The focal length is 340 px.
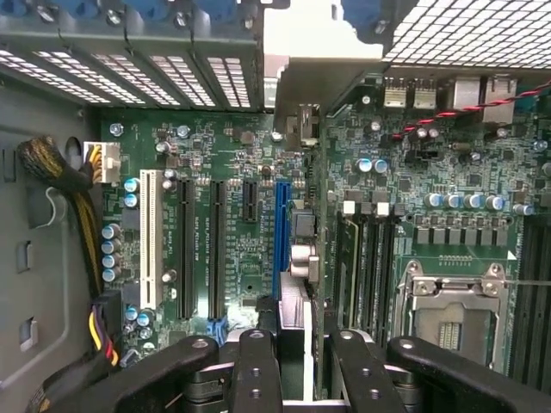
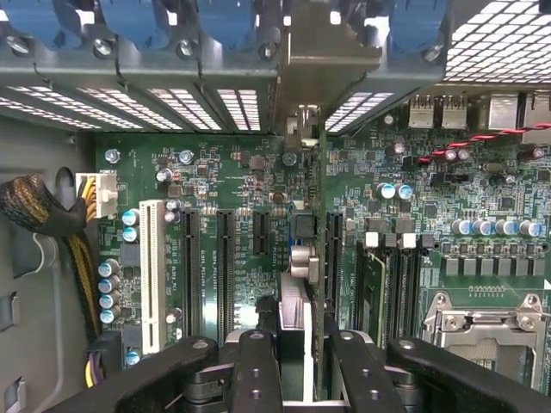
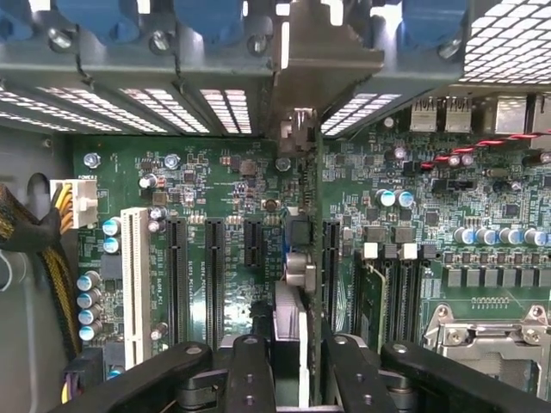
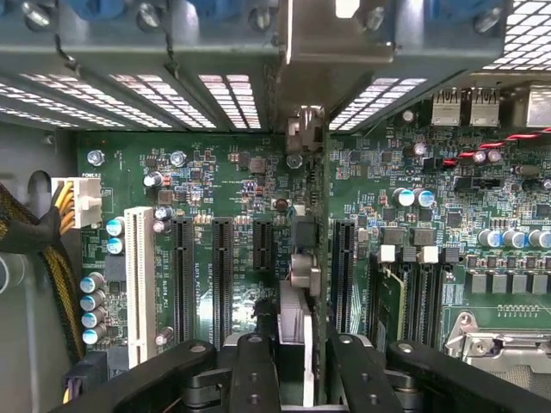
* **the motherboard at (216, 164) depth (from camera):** 172 millimeters
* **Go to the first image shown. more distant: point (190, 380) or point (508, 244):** point (508, 244)
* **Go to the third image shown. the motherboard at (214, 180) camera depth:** 181 millimeters
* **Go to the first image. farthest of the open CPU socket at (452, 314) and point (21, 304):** the open CPU socket at (452, 314)
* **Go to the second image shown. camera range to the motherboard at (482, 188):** 197 millimeters
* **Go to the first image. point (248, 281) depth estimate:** 221 millimeters
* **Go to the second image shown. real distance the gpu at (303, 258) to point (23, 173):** 126 millimeters
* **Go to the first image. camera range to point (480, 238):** 216 millimeters
